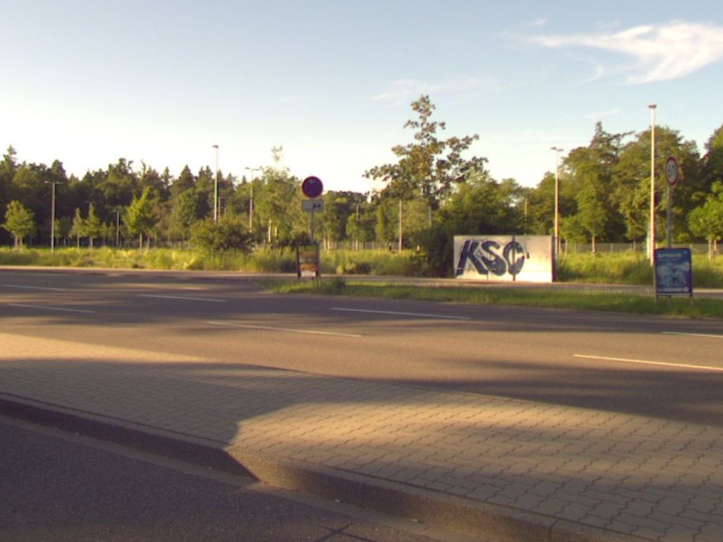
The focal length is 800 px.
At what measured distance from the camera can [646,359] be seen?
9841 mm

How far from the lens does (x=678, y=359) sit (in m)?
9.83

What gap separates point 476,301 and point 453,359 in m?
9.23

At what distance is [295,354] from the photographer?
382 inches

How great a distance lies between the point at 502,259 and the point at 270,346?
16.9 meters

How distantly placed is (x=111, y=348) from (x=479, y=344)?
15.7 feet

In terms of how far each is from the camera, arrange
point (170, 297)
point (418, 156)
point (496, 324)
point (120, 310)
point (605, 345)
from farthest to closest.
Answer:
point (418, 156), point (170, 297), point (120, 310), point (496, 324), point (605, 345)

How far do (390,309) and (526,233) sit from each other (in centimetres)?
1251

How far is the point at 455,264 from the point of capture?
27.4 metres

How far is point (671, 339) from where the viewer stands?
38.8 ft

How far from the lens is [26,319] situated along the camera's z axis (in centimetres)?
1389

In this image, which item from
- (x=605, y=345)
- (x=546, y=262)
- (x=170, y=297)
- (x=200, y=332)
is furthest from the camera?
(x=546, y=262)

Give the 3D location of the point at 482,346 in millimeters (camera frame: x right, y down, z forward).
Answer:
(1495, 925, 10679)

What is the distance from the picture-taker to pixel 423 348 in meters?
10.5

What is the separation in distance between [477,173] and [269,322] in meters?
17.5

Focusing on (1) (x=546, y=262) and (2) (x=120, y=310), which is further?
(1) (x=546, y=262)

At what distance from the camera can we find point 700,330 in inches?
530

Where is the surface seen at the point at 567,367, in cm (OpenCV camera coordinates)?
(215, 98, 907)

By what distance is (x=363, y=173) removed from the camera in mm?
29370

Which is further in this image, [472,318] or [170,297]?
[170,297]

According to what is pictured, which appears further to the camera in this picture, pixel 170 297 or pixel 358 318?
pixel 170 297

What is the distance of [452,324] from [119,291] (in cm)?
1183

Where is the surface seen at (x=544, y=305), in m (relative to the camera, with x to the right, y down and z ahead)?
(3.76, 0.69, 17.63)
